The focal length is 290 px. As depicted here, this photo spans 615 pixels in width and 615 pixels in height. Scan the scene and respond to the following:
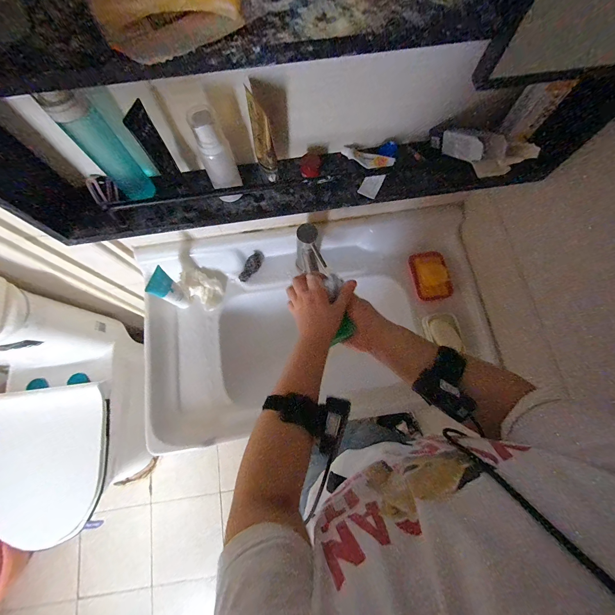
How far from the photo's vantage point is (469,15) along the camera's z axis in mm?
253

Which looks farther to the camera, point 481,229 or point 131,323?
point 131,323

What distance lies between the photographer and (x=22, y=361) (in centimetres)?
96.2

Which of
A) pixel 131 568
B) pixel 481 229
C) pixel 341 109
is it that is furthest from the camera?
pixel 131 568

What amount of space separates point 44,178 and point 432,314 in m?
0.778

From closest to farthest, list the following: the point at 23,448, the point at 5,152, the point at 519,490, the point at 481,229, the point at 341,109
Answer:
the point at 519,490
the point at 5,152
the point at 341,109
the point at 481,229
the point at 23,448

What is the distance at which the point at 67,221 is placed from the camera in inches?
16.38

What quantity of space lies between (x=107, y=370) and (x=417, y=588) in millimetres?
1180

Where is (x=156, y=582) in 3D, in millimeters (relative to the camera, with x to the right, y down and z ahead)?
(-664, 1208, 1253)

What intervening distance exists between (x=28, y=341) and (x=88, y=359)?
285mm

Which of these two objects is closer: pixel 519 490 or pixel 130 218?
pixel 519 490

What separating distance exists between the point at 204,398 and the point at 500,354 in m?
0.709

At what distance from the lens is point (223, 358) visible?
0.713m

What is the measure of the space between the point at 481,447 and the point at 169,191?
20.80 inches

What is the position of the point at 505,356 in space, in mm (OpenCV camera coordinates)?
(454, 113, 655)

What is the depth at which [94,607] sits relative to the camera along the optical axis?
1.268 m

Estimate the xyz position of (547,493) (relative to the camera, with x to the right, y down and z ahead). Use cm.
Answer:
(17.8, 13.8, 21.1)

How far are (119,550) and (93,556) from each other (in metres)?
0.119

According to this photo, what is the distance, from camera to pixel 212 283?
73.6 cm

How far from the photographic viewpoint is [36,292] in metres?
0.826

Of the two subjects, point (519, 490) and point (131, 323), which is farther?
point (131, 323)

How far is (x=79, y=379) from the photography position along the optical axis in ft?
3.397

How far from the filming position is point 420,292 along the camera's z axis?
2.420 feet
